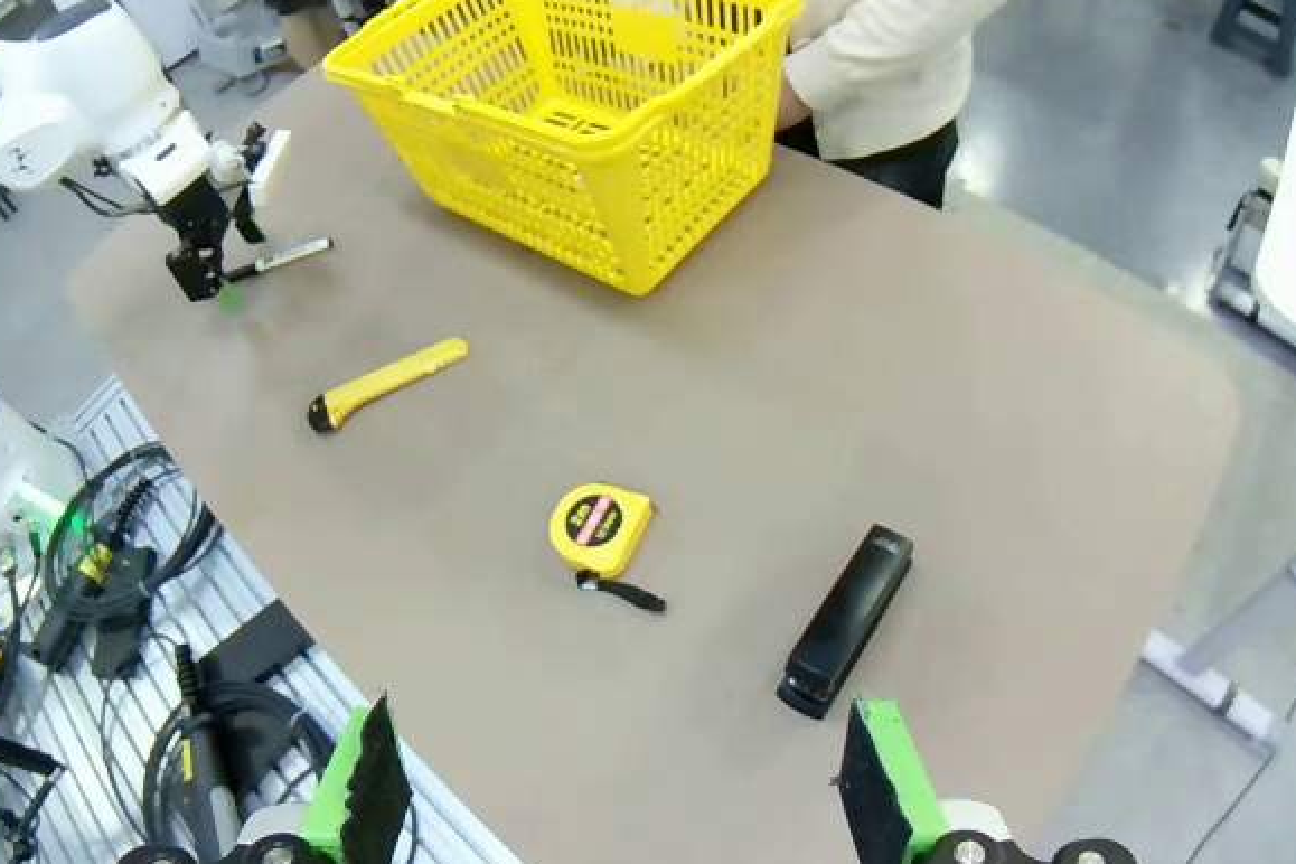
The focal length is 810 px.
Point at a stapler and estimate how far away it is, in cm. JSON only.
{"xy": [849, 618], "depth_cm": 44.3}
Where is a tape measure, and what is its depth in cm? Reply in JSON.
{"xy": [603, 527], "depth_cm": 52.8}
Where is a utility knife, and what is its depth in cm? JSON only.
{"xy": [386, 381], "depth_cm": 64.8}
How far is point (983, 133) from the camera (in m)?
1.981
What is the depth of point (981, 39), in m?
2.225
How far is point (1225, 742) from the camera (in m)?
1.131
